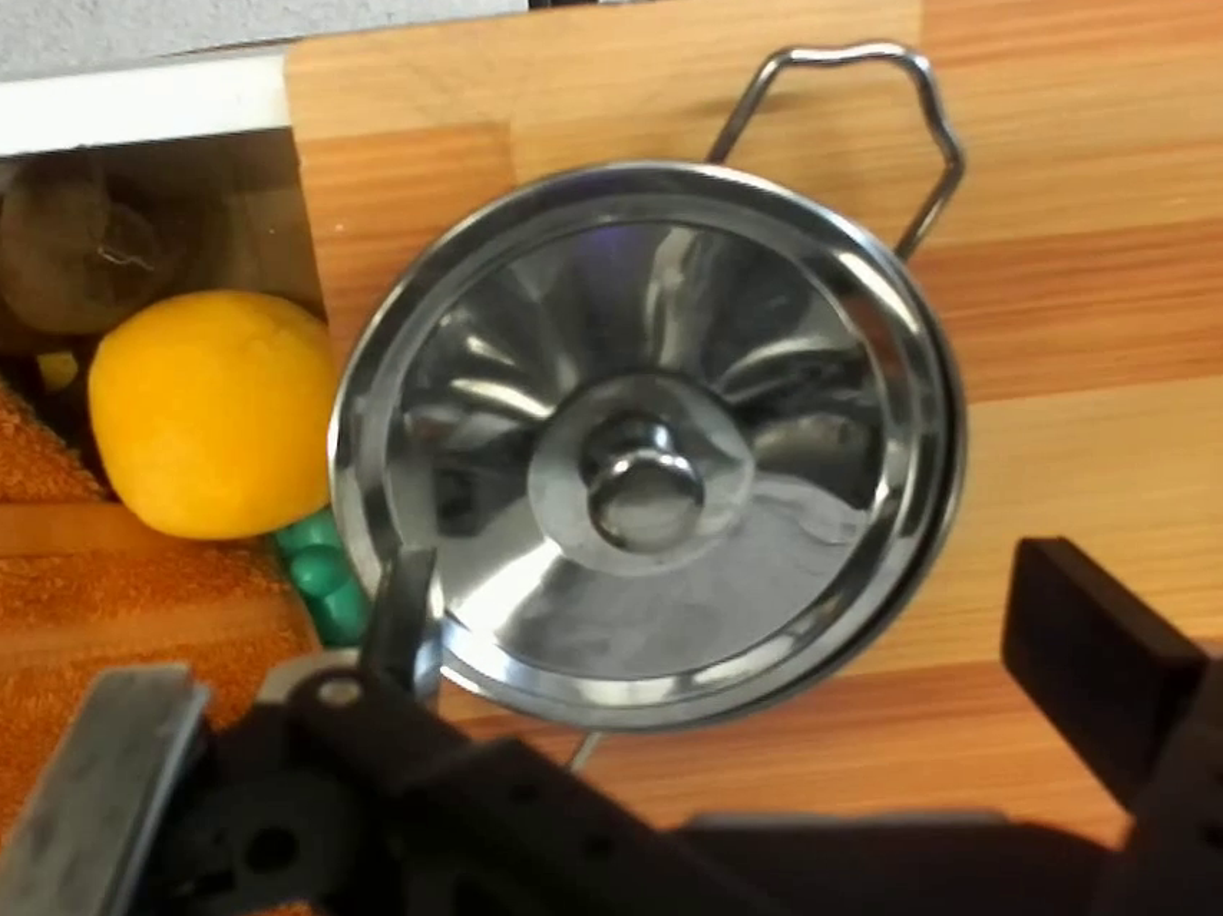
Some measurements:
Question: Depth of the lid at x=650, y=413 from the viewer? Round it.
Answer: 0.16 meters

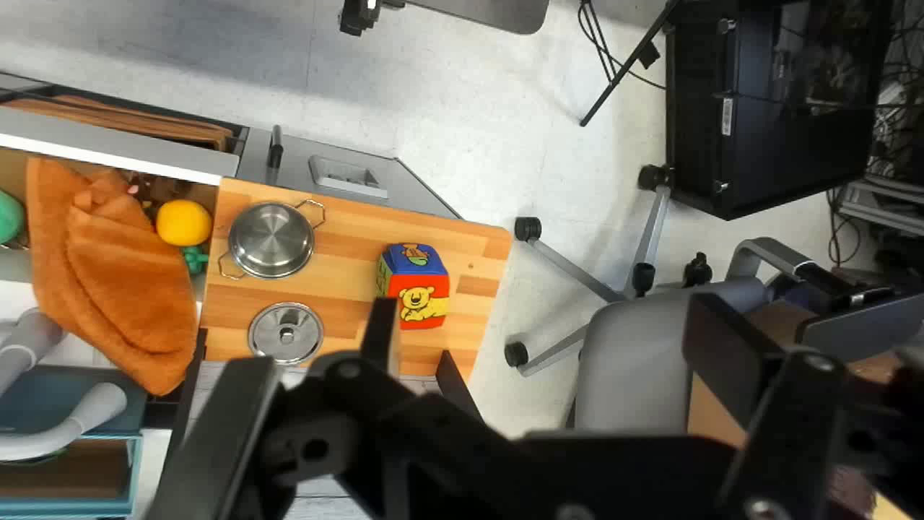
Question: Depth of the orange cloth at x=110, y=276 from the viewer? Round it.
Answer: 0.61 meters

